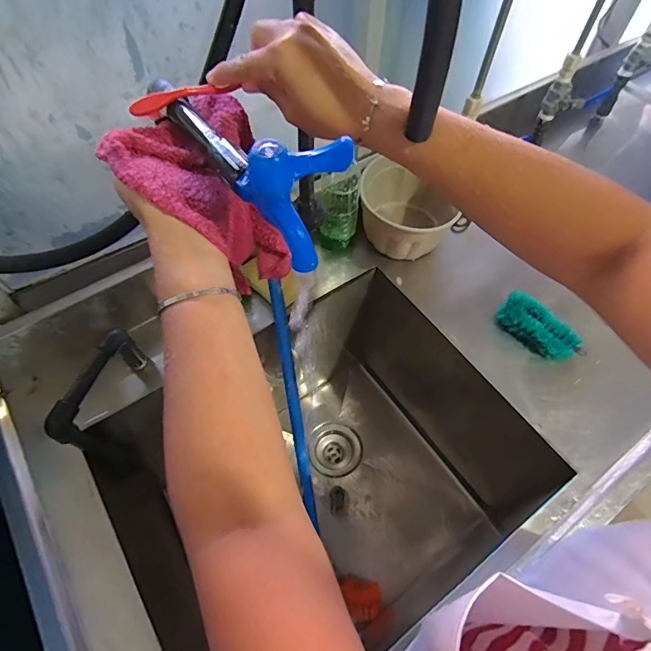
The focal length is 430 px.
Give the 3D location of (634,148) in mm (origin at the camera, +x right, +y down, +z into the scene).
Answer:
(716, -410, 986)

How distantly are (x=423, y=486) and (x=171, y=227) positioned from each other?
0.770 meters

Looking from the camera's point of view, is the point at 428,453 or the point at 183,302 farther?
the point at 428,453

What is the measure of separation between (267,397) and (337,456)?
0.700 meters

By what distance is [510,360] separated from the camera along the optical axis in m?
0.649

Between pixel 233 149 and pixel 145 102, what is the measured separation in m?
0.098

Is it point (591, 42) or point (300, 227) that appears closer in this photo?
point (300, 227)

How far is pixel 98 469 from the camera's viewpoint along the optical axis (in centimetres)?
56.0

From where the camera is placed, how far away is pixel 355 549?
829 millimetres

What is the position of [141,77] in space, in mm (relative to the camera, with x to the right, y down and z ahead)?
(-239, -322, 552)

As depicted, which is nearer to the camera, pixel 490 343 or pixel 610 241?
pixel 610 241

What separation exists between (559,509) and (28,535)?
0.648m

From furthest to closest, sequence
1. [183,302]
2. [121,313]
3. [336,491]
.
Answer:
[336,491], [121,313], [183,302]

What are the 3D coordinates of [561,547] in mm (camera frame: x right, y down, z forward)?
(182, 171, 328)

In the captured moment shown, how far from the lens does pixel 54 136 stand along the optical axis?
54.5 cm

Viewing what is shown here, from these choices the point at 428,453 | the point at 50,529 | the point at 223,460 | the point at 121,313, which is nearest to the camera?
the point at 223,460

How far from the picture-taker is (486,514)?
2.785 ft

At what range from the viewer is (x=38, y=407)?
60.5 cm

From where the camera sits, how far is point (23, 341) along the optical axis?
1.882ft

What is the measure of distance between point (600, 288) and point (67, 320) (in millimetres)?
625

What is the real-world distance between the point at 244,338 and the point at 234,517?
12.4 cm

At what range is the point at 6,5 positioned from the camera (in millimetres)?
439

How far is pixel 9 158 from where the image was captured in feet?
1.755
